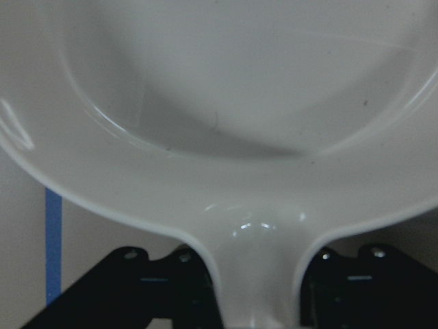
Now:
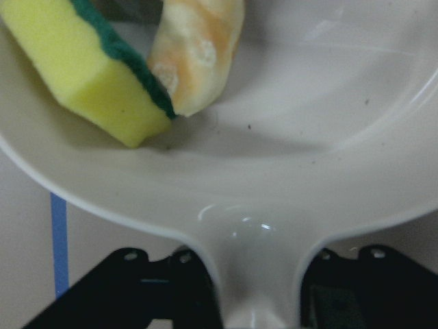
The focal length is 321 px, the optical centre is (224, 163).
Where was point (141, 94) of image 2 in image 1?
moved
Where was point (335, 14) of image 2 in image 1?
out of view
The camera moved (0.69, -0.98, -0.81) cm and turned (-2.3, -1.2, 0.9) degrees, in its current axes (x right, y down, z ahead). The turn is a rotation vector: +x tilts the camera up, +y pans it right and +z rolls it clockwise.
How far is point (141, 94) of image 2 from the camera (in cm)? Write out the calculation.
Match in image 1: it moved, so can't triangulate
Depth by eye ≈ 13.7 cm
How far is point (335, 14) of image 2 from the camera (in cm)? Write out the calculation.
Match in image 1: out of view, so can't triangulate
Depth by eye ≈ 14.6 cm
